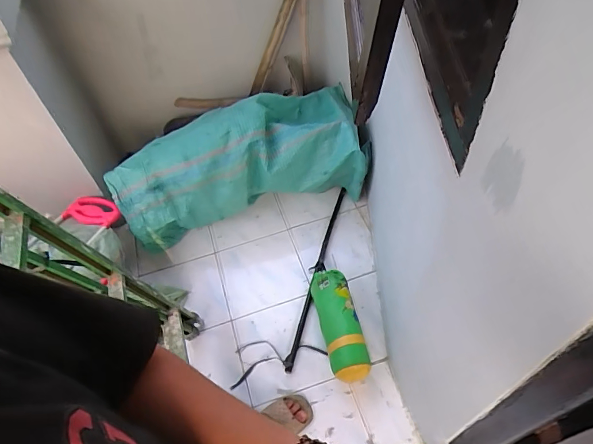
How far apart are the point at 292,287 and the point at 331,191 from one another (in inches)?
18.44

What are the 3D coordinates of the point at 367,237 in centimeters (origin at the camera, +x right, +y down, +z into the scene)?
(27.6, 6.1, 157.1)

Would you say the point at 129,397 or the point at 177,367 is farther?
the point at 177,367

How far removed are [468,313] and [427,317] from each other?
12.3 centimetres

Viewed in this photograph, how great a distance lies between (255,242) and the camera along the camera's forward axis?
5.169ft

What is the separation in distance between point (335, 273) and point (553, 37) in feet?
3.262

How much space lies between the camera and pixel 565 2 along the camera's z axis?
0.394 metres

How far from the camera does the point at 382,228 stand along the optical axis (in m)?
1.543

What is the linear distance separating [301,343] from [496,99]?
1001 millimetres

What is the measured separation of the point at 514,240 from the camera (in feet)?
3.574

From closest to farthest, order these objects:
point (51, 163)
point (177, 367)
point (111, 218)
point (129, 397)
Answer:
point (129, 397), point (177, 367), point (51, 163), point (111, 218)

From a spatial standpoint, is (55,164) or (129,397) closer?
(129,397)

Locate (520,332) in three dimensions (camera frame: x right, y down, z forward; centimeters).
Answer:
(60.3, 29.7, 108.6)

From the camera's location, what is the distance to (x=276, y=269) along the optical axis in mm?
1532

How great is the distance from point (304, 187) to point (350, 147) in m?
0.236

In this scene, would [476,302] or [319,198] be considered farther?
[319,198]

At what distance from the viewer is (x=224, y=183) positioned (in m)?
1.428

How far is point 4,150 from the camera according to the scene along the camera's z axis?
1256mm

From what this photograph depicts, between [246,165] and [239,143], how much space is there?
0.085m

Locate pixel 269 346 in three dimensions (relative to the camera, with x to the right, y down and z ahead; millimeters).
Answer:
(-88, 404, 1306)

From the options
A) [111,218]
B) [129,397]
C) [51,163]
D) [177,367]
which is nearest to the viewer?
[129,397]

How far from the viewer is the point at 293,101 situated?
1628 millimetres

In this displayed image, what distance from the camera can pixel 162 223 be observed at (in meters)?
1.477
